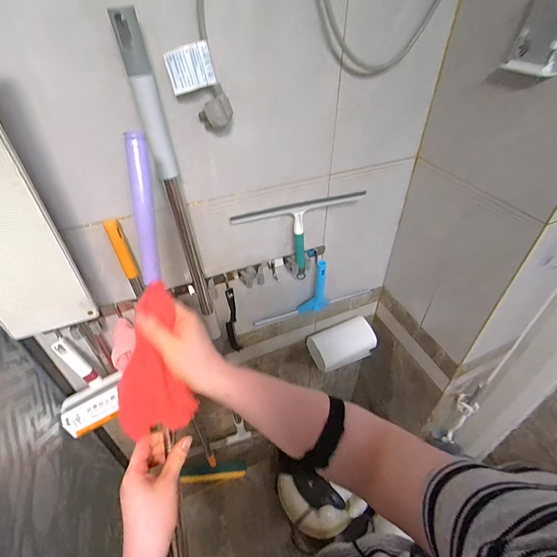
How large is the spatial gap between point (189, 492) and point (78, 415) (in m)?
0.855

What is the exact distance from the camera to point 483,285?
2.436 feet

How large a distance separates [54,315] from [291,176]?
457mm

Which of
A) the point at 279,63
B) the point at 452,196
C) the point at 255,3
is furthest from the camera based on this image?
the point at 452,196

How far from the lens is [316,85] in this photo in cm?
51.4

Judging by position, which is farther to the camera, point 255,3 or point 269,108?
point 269,108

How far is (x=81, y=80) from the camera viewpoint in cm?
39.8

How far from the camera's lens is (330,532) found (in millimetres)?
1193

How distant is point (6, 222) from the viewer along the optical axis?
15.02 inches

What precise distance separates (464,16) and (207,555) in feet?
5.640

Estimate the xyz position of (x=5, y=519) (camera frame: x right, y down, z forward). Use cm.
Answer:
(-35.6, 31.1, 45.0)

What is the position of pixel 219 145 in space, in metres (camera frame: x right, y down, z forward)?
(-0.095, -0.219, 0.516)

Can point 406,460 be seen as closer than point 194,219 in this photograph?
Yes

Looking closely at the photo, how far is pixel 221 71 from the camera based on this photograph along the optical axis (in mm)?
453

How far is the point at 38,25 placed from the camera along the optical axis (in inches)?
13.92

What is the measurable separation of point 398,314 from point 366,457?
626 millimetres

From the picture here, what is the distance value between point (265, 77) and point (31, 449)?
693 mm

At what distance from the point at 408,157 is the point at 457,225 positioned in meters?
0.180

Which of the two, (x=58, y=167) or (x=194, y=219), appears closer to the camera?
(x=58, y=167)

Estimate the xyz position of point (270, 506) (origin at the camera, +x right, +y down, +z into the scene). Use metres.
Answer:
(-0.030, 0.859, 1.318)

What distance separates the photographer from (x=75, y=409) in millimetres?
669

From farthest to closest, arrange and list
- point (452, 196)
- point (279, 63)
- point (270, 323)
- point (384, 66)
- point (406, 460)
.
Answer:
1. point (270, 323)
2. point (452, 196)
3. point (384, 66)
4. point (279, 63)
5. point (406, 460)

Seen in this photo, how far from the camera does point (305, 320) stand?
943 mm
